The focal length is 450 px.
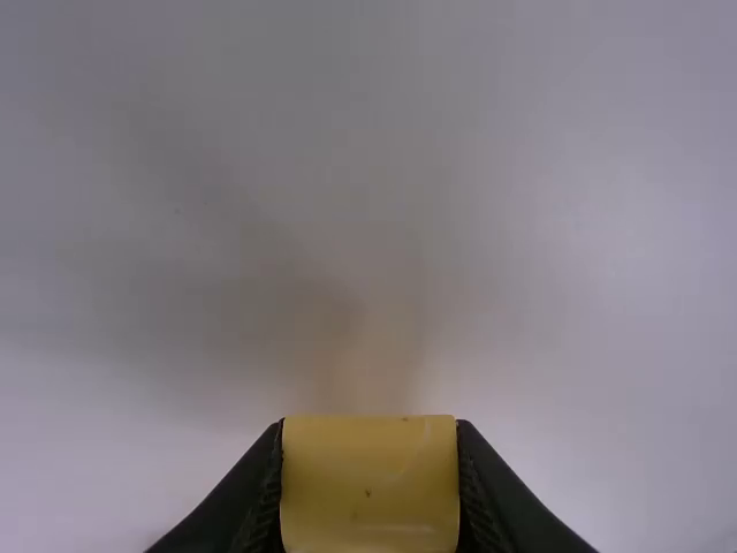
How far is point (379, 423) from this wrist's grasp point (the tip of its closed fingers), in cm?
1.5

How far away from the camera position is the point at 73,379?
10.3 cm

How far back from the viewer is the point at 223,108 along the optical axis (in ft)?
0.24

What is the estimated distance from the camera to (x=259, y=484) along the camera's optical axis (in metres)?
0.07

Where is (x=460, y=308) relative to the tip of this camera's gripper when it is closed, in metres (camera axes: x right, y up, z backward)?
(0.021, 0.029, -0.012)

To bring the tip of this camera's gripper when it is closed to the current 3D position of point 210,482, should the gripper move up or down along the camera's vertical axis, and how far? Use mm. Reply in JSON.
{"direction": "down", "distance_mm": 25}

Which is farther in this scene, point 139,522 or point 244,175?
point 139,522

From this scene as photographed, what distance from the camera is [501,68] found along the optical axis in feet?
0.25

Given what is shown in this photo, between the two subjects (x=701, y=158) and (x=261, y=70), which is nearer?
(x=261, y=70)

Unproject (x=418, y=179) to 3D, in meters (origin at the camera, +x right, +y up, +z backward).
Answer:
(0.009, 0.020, -0.086)

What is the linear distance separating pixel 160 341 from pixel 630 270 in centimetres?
11.1

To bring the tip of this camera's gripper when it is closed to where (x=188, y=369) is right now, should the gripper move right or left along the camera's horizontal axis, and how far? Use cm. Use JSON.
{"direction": "left", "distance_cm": 4.4}

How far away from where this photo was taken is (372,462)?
78 millimetres

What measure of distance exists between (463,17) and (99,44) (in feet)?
0.18

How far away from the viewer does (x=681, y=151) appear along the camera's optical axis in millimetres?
90

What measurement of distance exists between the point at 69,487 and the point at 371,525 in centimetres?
10.0

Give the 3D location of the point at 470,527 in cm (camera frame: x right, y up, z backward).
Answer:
(1.8, -4.3, -7.9)

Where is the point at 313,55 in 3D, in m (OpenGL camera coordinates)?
(-0.009, 0.036, -0.071)

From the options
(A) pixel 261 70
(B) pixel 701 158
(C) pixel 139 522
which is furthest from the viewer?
(C) pixel 139 522

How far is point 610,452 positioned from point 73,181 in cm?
17.5

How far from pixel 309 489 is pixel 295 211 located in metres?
0.05

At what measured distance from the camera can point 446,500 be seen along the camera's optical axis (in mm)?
77

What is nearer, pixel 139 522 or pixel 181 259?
pixel 181 259

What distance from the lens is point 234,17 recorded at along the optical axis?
67 millimetres

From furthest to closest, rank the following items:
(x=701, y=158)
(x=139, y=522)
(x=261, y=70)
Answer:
(x=139, y=522), (x=701, y=158), (x=261, y=70)

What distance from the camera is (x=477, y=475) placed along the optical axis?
70mm

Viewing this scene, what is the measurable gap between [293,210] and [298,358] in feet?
0.13
